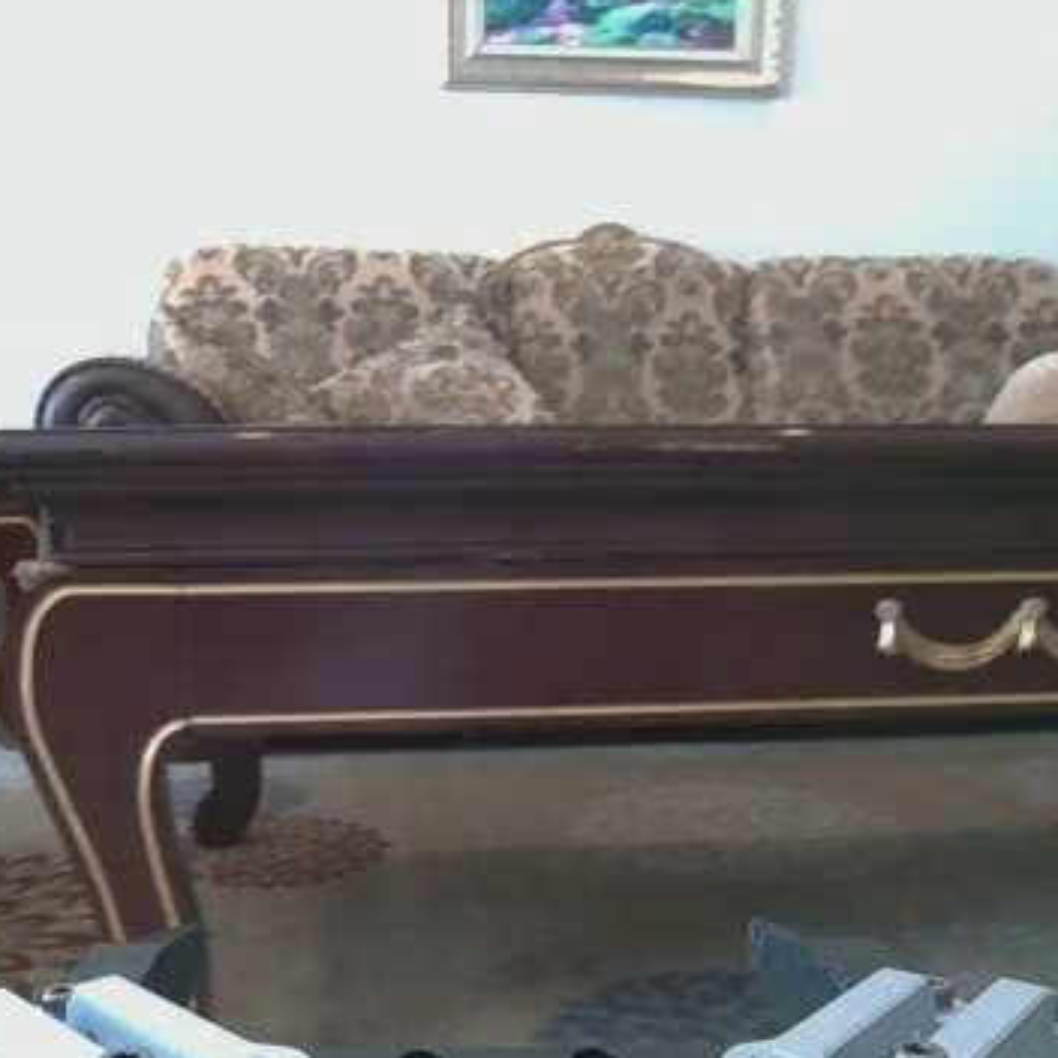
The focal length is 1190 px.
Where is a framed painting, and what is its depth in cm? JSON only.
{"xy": [551, 13], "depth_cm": 271.5}
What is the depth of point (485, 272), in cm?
254.6
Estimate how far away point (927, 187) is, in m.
2.86
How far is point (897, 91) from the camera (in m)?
2.81
